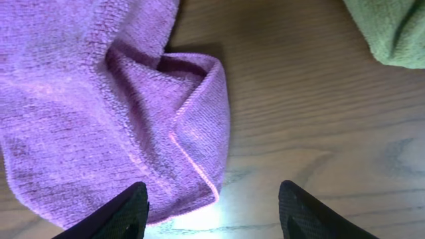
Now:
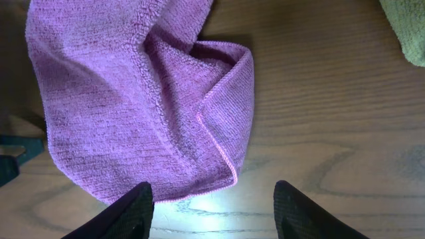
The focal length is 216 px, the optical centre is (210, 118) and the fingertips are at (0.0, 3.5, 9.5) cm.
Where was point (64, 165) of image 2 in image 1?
[29, 199]
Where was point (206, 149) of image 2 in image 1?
[185, 166]
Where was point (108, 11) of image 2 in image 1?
[62, 28]
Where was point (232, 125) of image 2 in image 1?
[208, 141]
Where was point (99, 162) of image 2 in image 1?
[69, 190]
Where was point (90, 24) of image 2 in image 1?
[43, 43]
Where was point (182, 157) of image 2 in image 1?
[159, 178]
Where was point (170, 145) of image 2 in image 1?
[145, 166]
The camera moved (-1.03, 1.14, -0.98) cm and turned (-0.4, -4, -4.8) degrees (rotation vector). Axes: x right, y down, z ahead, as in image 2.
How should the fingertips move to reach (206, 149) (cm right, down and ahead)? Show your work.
Same point in image 1: (185, 166)
Lens distortion: small
Corrected for the turn = (185, 166) rotated by (0.4, 4, 4.8) degrees = (196, 163)
Parallax in y = 163 - 149 = 14 px
Pixels from centre = 163 - 118 = 45 px
Depth = (focal length * move down - pixels from centre * move ahead) / parallax = (216 * 1.14 - 45 * (-0.98)) / 14 = (246.24 - (-44.1)) / 14 = 290.34 / 14 = 20.7 cm
Right of the camera = (x - centre x) * depth / focal length = (206 - 210) * 20.7 / 216 = -0.4 cm
Down from the camera = (y - centre y) * depth / focal length = (149 - 118) * 20.7 / 216 = 3.0 cm
From the fingertips = (right, down, depth) - fingertips = (-0.4, 3.0, 20.7) - (0.0, 3.5, 9.5) = (-0.4, -0.5, 11.2) cm
Between the fingers? no
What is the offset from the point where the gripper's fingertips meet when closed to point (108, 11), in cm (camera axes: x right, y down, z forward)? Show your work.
Same point in image 1: (62, 28)
Lens distortion: small
Corrected for the turn = (62, 28) rotated by (0.4, 4, 4.8) degrees = (90, 19)
Parallax in x = 90 - 108 = -18 px
Pixels from centre = 90 - 210 = -120 px
Depth = (focal length * move right - pixels from centre * move ahead) / parallax = (216 * (-1.03) - (-120) * (-0.98)) / (-18) = (-222.48 - 117.6) / (-18) = -340.08 / (-18) = 18.9 cm
Right of the camera ≈ -9.0 cm
Down from the camera ≈ -9.5 cm
From the fingertips = (right, down, depth) - fingertips = (-9.0, -9.5, 18.9) - (0.0, 3.5, 9.5) = (-9.0, -13.0, 9.4) cm
Between the fingers? no
